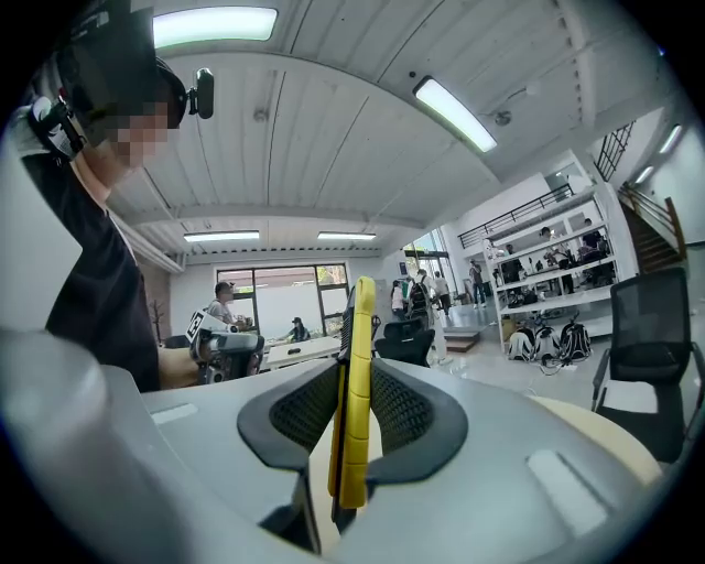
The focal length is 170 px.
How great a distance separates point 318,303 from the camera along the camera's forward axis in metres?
4.481

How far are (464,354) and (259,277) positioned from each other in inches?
187.57

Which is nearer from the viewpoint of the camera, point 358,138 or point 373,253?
point 358,138

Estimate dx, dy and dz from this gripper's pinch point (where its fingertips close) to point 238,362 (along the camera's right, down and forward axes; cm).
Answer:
(-19.6, 9.5, 12.9)

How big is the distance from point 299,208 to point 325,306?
112.09 inches

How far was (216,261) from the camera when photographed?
3223mm

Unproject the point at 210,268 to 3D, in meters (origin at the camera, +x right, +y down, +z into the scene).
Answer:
(-3.462, -0.236, 3.240)

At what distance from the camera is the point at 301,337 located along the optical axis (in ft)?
12.126

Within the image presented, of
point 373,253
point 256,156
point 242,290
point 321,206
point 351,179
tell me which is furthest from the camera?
point 373,253

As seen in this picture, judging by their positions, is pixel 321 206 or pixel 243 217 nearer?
pixel 243 217

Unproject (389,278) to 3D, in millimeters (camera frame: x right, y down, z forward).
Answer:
(1103, 1, 5340)

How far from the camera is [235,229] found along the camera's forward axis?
257.7 cm

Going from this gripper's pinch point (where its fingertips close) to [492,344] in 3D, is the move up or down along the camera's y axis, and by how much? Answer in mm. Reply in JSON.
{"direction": "down", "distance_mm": 1124}

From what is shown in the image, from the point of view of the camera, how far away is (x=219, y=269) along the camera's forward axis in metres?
3.391

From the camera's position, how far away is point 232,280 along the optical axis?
358.2 centimetres

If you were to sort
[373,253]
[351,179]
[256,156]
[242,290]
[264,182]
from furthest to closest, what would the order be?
[373,253] > [242,290] > [351,179] > [264,182] > [256,156]

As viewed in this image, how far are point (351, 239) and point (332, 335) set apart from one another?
104.93 inches

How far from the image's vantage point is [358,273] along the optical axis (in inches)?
193.50

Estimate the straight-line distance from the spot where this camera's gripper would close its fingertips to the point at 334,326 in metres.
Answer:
4.667

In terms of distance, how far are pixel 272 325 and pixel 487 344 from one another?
4.661 m

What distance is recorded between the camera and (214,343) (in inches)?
8.72

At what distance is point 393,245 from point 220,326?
4764mm

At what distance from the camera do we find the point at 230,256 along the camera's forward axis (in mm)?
3391

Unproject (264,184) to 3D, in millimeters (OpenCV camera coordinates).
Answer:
(-1161, -1201, 1812)

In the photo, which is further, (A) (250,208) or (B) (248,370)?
(A) (250,208)

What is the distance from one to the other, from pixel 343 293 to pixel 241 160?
400.8cm

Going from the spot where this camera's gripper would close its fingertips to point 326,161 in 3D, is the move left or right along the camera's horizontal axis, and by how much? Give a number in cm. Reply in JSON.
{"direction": "left", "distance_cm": 33.1}
